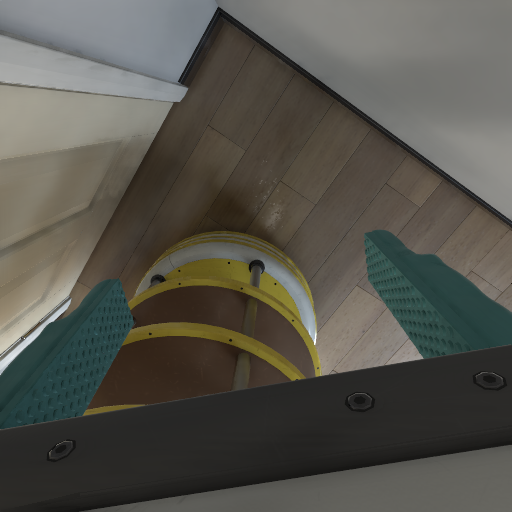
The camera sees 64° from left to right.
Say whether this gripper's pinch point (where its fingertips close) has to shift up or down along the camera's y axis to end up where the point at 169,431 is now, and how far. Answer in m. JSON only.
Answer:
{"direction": "down", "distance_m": 0.019}

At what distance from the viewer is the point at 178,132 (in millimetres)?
1264

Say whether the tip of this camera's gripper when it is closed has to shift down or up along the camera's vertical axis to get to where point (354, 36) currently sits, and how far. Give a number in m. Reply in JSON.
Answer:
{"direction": "up", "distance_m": 0.295}

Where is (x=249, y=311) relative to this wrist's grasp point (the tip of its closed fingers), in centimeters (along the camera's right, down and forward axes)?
(-0.9, 11.1, 70.4)

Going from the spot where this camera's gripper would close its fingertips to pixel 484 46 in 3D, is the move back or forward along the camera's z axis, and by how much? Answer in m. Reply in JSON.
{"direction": "forward", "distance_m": 0.137}

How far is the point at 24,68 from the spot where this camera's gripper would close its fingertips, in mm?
437

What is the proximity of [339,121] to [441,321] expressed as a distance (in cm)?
121.7

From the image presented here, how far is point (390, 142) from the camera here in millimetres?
1225

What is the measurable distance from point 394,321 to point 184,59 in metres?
1.08

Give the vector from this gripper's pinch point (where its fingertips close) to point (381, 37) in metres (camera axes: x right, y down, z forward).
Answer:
(0.148, -0.259, 0.276)

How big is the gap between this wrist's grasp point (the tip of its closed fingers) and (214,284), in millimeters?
768

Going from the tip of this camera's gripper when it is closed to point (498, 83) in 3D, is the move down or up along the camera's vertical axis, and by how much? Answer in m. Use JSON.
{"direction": "up", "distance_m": 0.168}

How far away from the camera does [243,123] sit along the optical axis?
1245 millimetres

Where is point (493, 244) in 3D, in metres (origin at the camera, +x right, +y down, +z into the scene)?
(0.779, -0.038, 1.329)

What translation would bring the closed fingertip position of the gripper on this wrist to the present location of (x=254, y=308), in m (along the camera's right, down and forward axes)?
(0.002, 0.107, 0.726)

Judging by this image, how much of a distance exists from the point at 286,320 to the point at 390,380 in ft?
2.98

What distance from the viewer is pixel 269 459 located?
5.8 cm

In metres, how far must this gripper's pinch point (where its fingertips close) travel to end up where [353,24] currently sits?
0.43

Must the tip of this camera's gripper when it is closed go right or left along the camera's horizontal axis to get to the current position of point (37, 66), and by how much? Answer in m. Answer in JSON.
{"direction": "left", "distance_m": 0.253}

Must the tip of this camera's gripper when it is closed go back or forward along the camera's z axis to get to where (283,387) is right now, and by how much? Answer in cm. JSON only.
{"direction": "back", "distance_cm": 11.3}
